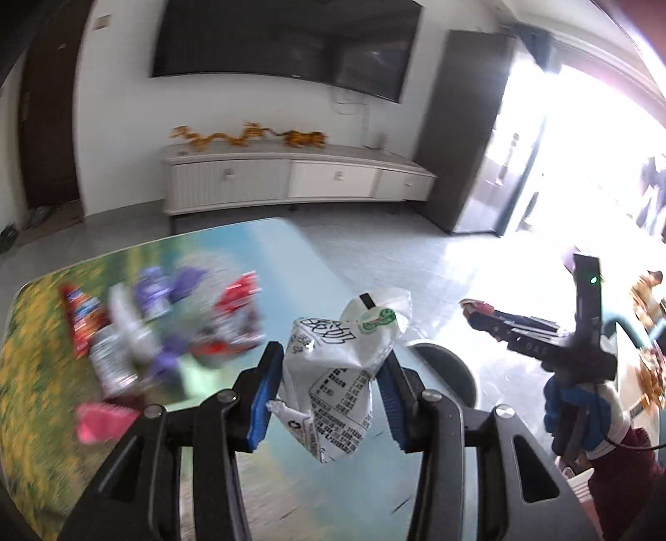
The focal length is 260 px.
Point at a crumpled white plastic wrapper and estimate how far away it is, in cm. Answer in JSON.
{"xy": [341, 374], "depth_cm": 10.7}
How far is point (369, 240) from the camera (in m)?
1.459
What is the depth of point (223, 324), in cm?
23.6
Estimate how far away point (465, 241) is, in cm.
183.3
